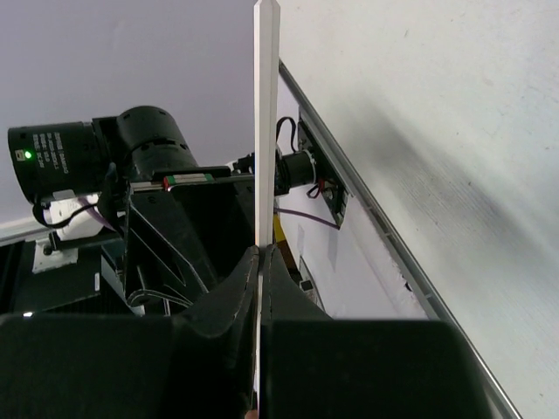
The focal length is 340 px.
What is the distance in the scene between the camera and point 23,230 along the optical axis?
2.621 ft

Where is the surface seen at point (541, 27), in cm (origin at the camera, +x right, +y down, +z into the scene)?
(14.6, -10.4, 18.9)

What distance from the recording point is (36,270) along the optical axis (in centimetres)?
114.3

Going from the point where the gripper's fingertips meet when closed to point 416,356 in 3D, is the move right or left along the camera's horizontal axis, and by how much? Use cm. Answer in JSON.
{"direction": "right", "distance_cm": 1.9}

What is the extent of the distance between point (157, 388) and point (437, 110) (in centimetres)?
31.4

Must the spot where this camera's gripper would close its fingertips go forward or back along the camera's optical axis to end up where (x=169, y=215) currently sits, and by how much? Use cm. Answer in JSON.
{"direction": "forward", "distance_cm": 2.5}

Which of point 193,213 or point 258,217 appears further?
point 193,213

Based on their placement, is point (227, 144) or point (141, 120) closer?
point (141, 120)

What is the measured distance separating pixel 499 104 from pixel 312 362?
25.9 cm

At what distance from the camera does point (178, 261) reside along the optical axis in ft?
0.583

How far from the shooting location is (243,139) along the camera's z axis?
3.042 ft

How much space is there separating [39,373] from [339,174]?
0.521 m

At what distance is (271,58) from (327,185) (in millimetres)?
505

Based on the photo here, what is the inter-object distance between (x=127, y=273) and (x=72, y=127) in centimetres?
11.8

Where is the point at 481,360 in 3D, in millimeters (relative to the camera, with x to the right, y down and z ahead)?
(187, 135, 313)

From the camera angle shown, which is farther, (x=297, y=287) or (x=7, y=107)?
(x=7, y=107)

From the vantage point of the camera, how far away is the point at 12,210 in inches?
31.31

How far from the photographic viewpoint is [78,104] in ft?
2.411

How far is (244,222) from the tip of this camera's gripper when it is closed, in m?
0.048

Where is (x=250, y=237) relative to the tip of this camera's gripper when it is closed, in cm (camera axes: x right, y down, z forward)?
(-1.0, -0.4, 3.9)

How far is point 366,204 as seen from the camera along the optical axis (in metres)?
0.475

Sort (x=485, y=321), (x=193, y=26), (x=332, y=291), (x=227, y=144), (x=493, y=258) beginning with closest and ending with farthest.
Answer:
(x=493, y=258), (x=485, y=321), (x=193, y=26), (x=332, y=291), (x=227, y=144)

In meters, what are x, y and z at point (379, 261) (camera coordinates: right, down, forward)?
(0.140, 0.066, 0.481)

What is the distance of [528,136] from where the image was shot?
0.696 ft

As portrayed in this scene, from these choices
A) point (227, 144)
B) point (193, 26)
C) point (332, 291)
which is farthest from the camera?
point (227, 144)

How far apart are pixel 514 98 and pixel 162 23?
2.195 feet

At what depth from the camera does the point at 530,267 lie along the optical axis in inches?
9.26
